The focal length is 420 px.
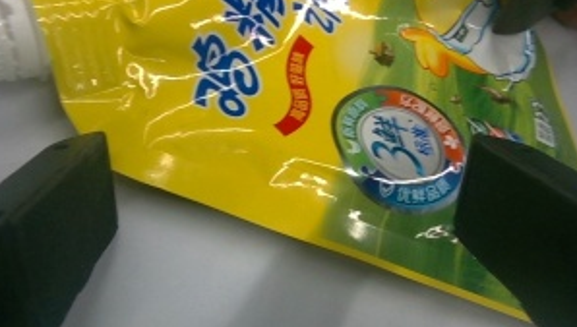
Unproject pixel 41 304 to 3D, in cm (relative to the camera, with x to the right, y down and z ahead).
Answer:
(-3.7, 2.1, 5.9)

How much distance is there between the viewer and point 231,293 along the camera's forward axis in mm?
101

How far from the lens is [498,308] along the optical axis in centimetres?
13.0

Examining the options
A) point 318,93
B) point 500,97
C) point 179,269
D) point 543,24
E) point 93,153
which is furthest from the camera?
point 543,24

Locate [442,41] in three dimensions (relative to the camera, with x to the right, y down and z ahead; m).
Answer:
(0.054, -0.043, 0.154)

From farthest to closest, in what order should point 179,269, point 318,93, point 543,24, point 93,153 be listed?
1. point 543,24
2. point 318,93
3. point 179,269
4. point 93,153

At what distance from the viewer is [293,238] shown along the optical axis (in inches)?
4.55

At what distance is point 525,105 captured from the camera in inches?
6.28

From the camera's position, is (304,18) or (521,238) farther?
(304,18)

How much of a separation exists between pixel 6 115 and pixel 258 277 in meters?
0.07

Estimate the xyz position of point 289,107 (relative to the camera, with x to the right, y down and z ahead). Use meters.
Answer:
(0.000, -0.016, 0.120)

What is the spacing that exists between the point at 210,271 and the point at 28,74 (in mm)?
66

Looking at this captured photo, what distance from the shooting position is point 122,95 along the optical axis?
0.334 feet

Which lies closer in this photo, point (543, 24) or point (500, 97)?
point (500, 97)

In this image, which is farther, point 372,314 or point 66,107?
point 372,314

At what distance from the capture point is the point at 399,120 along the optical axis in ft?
0.43

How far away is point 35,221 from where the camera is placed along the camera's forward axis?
0.192 ft

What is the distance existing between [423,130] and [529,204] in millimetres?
57

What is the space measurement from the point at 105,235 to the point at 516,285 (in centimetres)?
8.2

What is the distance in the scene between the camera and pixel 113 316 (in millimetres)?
87

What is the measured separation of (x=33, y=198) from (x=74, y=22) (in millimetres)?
53

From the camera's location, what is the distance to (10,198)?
2.31 inches

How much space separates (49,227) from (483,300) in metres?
0.12
